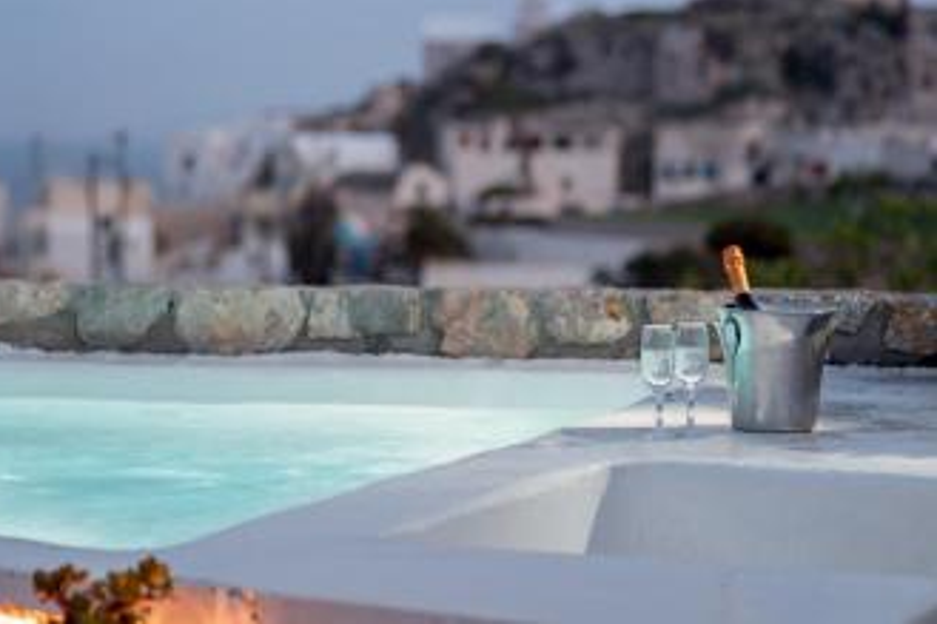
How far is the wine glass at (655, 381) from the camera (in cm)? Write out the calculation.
Opposite edges: (656, 323), (656, 427)
Actual size ≈ 20.6 cm
Apparent size = 427 − 323 = 104 px
Focal length ≈ 2410 px
Distance = focal length × actual size / apparent size = 2410 × 20.6 / 104 = 477.4 cm
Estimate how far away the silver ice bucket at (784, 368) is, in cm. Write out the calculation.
Opposite edges: (774, 304), (774, 432)
Actual size ≈ 25.7 cm
Apparent size = 432 − 304 = 128 px
Distance = focal length × actual size / apparent size = 2410 × 25.7 / 128 = 483.9 cm
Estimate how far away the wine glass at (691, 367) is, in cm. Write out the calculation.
Opposite edges: (691, 321), (691, 426)
Actual size ≈ 21.1 cm
Apparent size = 426 − 321 = 105 px
Distance = focal length × actual size / apparent size = 2410 × 21.1 / 105 = 484.3 cm
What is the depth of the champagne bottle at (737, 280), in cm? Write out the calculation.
Opposite edges: (732, 244), (746, 309)
Actual size ≈ 13.7 cm
Apparent size = √((746 − 732)² + (309 − 244)²) = 66 px
Distance = focal length × actual size / apparent size = 2410 × 13.7 / 66 = 500.3 cm
